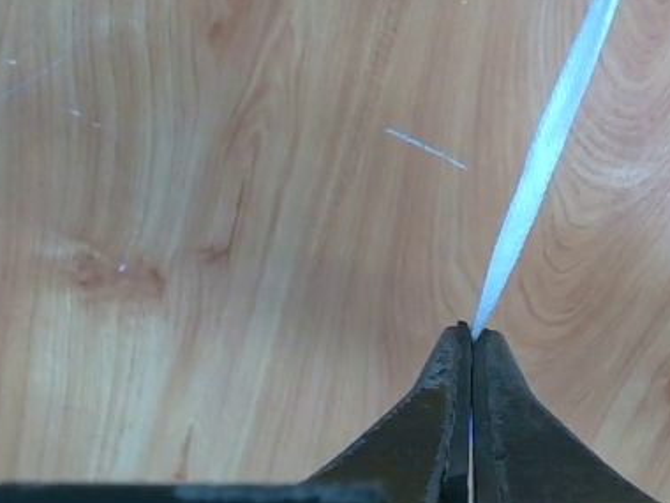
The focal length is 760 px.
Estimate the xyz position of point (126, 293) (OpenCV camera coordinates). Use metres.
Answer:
(-0.057, 0.012, 0.230)

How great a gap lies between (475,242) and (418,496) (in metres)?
0.141

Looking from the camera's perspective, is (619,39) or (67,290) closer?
(619,39)

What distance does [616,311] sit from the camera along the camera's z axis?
0.208 meters

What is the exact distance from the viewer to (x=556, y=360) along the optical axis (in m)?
0.216

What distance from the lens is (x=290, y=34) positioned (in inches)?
7.72

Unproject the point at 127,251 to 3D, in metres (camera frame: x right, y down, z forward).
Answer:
(-0.056, 0.000, 0.225)

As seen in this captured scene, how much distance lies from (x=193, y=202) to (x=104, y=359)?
2.28 inches

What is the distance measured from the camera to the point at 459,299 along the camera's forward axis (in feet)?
0.703

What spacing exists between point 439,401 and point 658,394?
0.141m

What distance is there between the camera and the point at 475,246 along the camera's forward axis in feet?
0.682

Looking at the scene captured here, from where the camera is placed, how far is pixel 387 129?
200 millimetres

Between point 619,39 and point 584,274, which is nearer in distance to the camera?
point 619,39

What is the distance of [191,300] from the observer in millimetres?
228

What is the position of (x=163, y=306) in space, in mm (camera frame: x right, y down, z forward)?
(-47, 16, 230)

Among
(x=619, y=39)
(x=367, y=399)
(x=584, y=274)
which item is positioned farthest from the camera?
(x=367, y=399)

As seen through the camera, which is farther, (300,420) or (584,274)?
(300,420)

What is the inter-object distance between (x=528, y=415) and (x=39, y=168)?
6.54 inches

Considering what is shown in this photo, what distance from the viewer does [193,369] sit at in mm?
236

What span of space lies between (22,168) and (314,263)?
8.1 cm

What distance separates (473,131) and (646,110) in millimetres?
45

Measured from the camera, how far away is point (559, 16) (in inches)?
7.19

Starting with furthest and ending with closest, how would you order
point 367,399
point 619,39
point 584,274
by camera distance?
point 367,399, point 584,274, point 619,39
